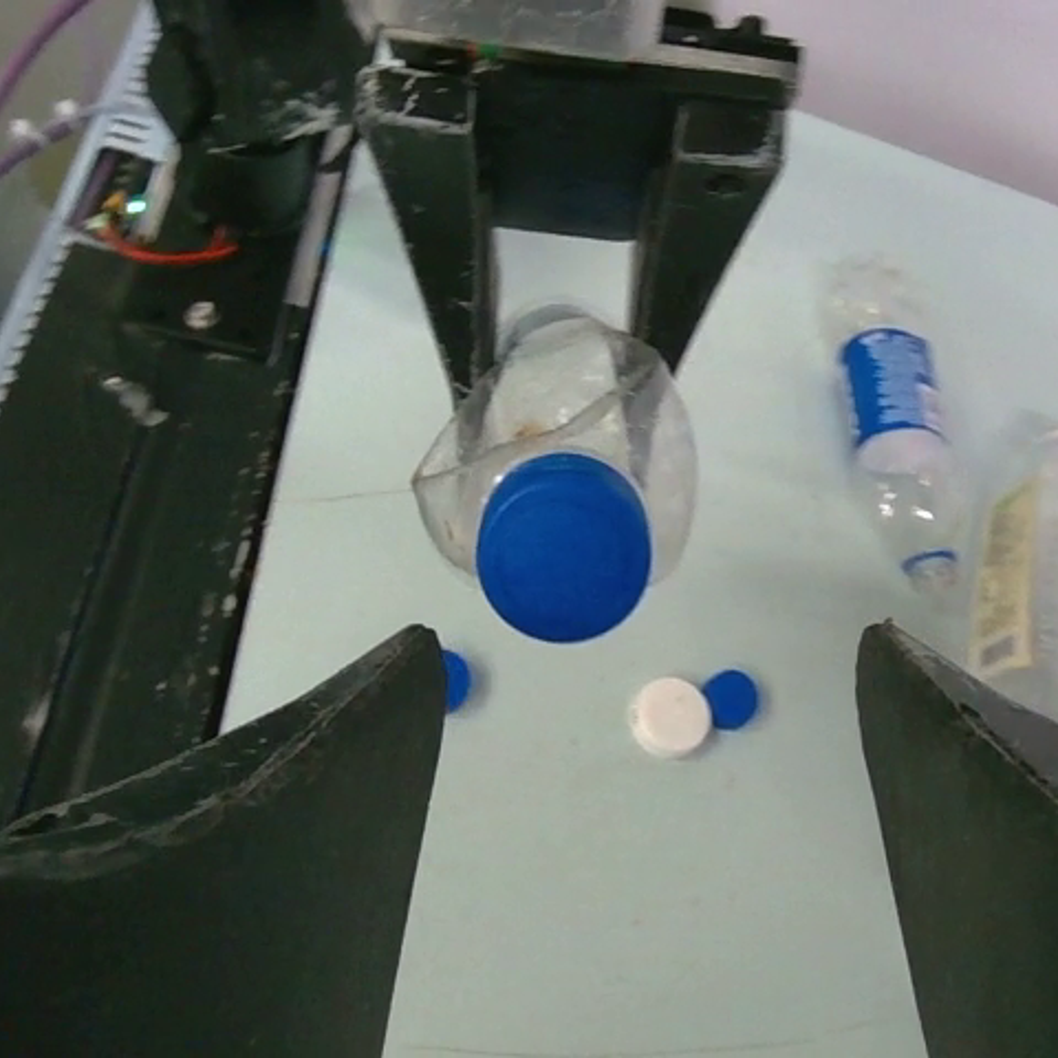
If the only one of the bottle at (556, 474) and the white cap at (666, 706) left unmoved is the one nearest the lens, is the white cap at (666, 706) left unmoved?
No.

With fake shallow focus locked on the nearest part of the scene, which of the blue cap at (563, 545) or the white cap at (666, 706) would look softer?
The white cap.

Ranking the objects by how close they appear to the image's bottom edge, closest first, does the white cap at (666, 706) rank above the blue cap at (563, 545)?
Yes.

